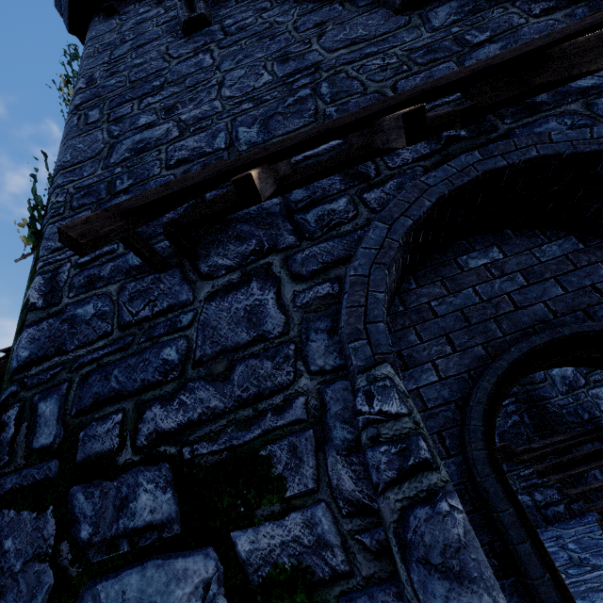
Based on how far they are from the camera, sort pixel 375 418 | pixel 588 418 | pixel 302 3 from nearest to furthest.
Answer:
pixel 375 418 < pixel 302 3 < pixel 588 418

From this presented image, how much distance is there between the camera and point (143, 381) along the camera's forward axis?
246cm

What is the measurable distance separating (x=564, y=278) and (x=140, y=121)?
5.77 meters

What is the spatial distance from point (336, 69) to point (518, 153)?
2.66 m

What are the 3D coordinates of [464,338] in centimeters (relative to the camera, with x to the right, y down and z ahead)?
(153, 35, 283)

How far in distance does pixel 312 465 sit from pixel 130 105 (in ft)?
19.2

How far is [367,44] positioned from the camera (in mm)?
4062

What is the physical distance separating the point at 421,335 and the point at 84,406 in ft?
9.92

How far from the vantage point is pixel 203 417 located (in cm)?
220

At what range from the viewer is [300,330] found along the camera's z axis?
235cm

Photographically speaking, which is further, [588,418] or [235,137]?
[588,418]

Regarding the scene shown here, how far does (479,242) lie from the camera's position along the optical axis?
10.7 feet

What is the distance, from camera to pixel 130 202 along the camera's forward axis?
2350 mm

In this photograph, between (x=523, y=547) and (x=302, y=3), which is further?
(x=302, y=3)

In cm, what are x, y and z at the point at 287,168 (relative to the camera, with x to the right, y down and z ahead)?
(-14, -135, 304)

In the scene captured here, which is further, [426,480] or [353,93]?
[353,93]

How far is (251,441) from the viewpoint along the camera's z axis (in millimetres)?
2049

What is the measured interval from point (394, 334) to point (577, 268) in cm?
187

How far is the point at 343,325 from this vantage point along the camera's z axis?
7.21ft

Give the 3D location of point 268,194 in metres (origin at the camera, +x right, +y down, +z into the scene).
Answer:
(-0.24, -0.76, 2.14)

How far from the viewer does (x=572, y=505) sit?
7383mm

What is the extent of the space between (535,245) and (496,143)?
1.14 meters

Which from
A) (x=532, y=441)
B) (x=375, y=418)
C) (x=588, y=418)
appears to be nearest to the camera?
(x=375, y=418)
